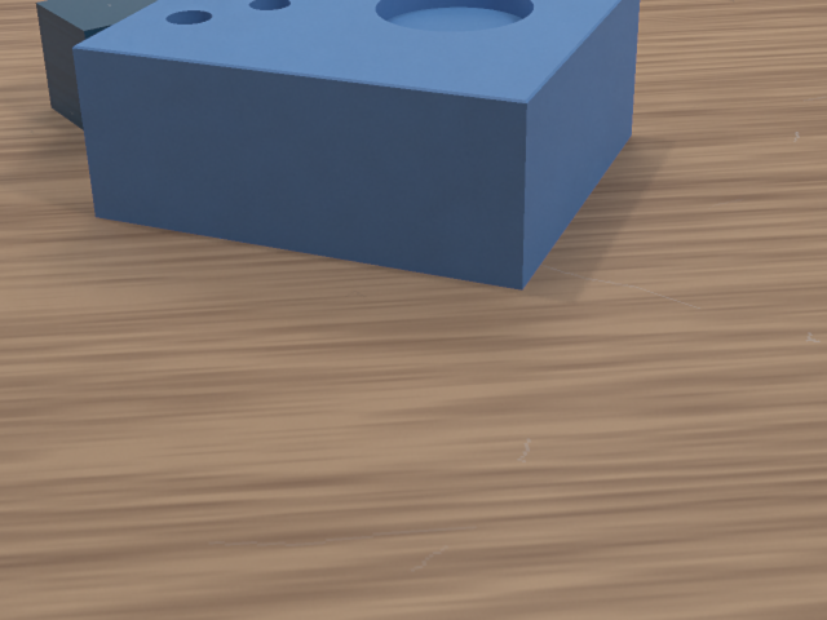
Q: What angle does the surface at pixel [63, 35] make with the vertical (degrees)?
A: 0
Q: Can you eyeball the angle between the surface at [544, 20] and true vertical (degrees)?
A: 90
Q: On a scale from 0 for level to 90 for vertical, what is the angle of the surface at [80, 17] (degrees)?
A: 0
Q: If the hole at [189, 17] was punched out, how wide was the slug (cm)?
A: 1.2
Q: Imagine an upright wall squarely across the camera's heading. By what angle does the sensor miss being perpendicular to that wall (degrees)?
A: 61
